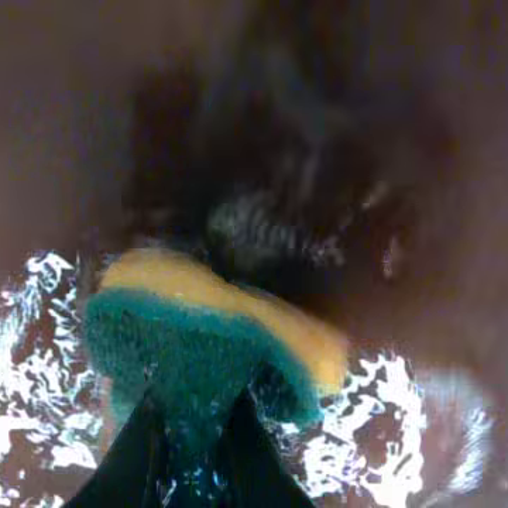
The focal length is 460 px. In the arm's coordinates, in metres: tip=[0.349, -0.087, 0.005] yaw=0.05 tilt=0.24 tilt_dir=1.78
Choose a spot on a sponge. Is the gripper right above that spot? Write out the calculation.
Sponge: at (194, 337)
Where the gripper would land: (188, 416)
Error right in the image ≈ 0.002 m
Error up in the image ≈ 0.020 m
Image right, in the arm's axes = (cos(yaw), sin(yaw)) = (cos(0.05), sin(0.05)) = (0.999, 0.050)
Image up, in the arm's axes = (-sin(yaw), cos(yaw)) = (-0.050, 0.999)
Move = error right × image right + error up × image up = 0.002 × (0.999, 0.050) + 0.020 × (-0.050, 0.999) = (0.001, 0.020) m
Target = tip + move = (0.349, -0.087) + (0.001, 0.020) = (0.350, -0.067) m
Distance to move = √(0.001² + 0.020²) = 0.02002 m
Lined up (within 0.02 m)? 0.02002 ≥ 0.02, so no
